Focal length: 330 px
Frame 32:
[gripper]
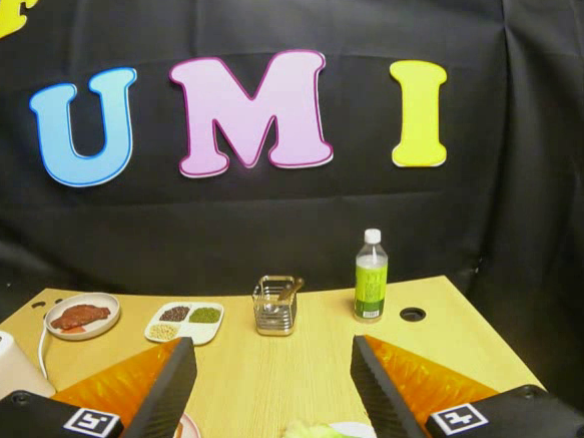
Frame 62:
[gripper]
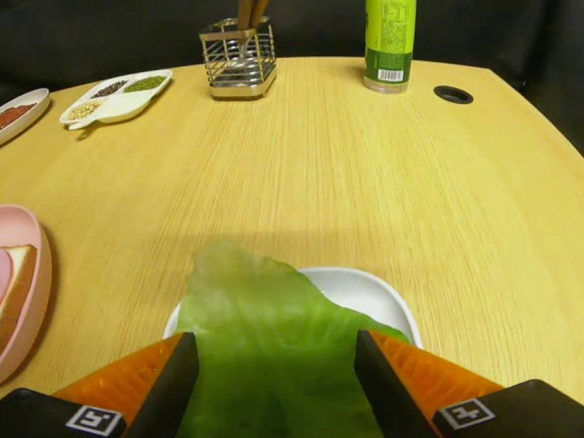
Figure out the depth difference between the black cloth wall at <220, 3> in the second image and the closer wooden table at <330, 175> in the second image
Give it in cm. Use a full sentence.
The extra depth of the black cloth wall at <220, 3> in the second image over the wooden table at <330, 175> in the second image is 17.9 cm.
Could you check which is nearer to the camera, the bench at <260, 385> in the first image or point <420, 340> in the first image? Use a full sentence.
Between the bench at <260, 385> in the first image and point <420, 340> in the first image, the one more in the foreground is the bench at <260, 385> in the first image.
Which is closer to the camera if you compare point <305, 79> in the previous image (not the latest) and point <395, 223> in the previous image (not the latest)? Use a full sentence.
From the camera's viewpoint, the closer of point <305, 79> in the previous image (not the latest) and point <395, 223> in the previous image (not the latest) is point <305, 79> in the previous image (not the latest).
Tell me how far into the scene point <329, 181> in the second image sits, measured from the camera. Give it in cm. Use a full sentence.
The distance between the lens and point <329, 181> in the second image is 26.8 cm.
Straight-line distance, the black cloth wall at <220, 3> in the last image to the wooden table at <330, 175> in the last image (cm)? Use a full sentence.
distance from the black cloth wall at <220, 3> in the last image to the wooden table at <330, 175> in the last image is roughly 46.2 cm
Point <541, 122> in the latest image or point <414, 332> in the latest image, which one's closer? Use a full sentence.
Comparing point <414, 332> in the latest image with point <541, 122> in the latest image, the nearer to the camera is point <414, 332> in the latest image.
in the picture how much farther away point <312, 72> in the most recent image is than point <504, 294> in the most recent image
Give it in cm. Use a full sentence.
Depth-wise, point <312, 72> in the most recent image exceeds point <504, 294> in the most recent image by 27.1 cm.
